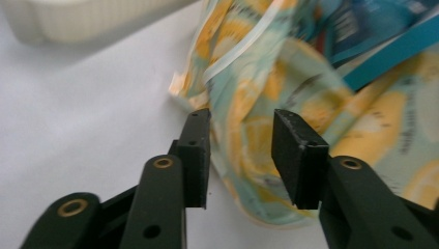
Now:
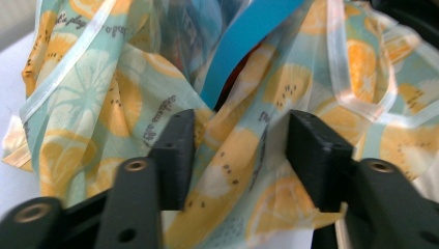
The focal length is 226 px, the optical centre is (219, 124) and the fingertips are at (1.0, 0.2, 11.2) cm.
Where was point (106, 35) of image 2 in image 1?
[276, 22]
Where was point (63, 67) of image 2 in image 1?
[246, 43]
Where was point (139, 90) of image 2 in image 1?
[285, 68]
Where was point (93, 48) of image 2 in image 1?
[268, 31]
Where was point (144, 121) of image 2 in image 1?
[286, 93]
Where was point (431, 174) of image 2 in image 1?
out of view
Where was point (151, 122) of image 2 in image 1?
[292, 94]
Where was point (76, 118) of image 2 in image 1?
[257, 76]
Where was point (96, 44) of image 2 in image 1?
[270, 28]
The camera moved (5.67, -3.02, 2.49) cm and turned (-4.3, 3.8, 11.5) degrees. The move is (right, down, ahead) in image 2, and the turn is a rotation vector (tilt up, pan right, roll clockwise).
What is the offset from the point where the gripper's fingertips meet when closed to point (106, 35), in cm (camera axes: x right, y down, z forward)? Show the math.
In image 1: (276, 22)
Lens distortion: small
With the camera's turn undone = (276, 22) rotated by (4.3, -3.8, -11.5) degrees = (239, -6)
Parallax in x = 239 - 106 = 133 px
Pixels from centre = 239 - 219 = 20 px
Depth = (focal length * move right - pixels from centre * move ahead) / parallax = (226 * 5.67 - 20 * 2.49) / 133 = (1281.42 - 49.8) / 133 = 1231.62 / 133 = 9.3 cm
Right of the camera = (x - centre x) * depth / focal length = (106 - 219) * 9.3 / 226 = -4.7 cm
Down from the camera = (y - centre y) * depth / focal length = (35 - 124) * 9.3 / 226 = -3.7 cm
From the fingertips = (right, down, depth) - fingertips = (-4.7, -3.7, 9.3) - (1.0, 0.2, 11.2) = (-5.7, -3.9, -1.9) cm
Would closing now pinch that exact spot? no
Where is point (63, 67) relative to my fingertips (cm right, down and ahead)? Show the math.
In image 1: (246, 43)
Lens distortion: small
With the camera's turn undone = (246, 43) rotated by (4.3, -3.8, -11.5) degrees = (213, 21)
Parallax in x = 213 - 63 = 150 px
Pixels from centre = 213 - 219 = -6 px
Depth = (focal length * move right - pixels from centre * move ahead) / parallax = (226 * 5.67 - (-6) * 2.49) / 150 = (1281.42 - (-14.94)) / 150 = 1296.36 / 150 = 8.6 cm
Right of the camera = (x - centre x) * depth / focal length = (63 - 219) * 8.6 / 226 = -5.9 cm
Down from the camera = (y - centre y) * depth / focal length = (67 - 124) * 8.6 / 226 = -2.2 cm
From the fingertips = (right, down, depth) - fingertips = (-5.9, -2.2, 8.6) - (1.0, 0.2, 11.2) = (-6.9, -2.4, -2.6) cm
Would closing now pinch that exact spot? no
